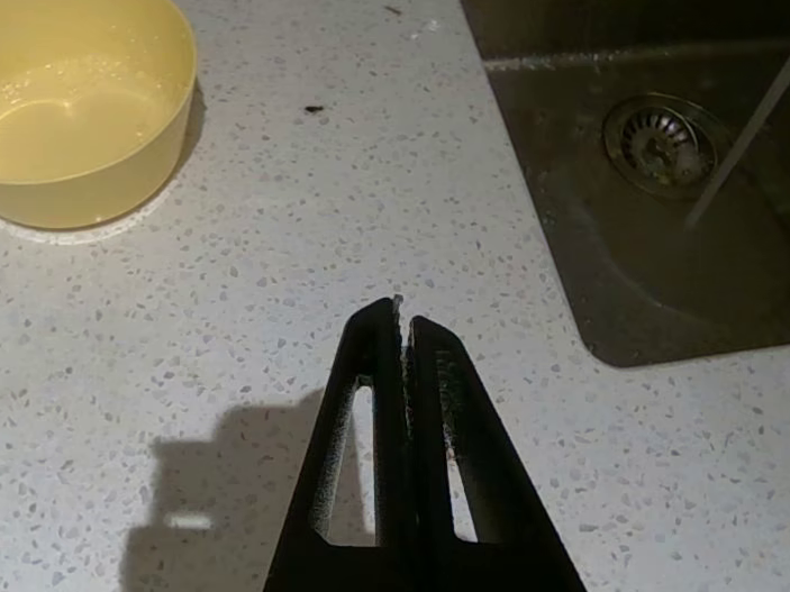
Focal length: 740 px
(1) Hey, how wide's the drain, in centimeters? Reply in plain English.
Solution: Roughly 10.0 cm.
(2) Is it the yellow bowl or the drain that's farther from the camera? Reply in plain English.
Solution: I'd go with the drain.
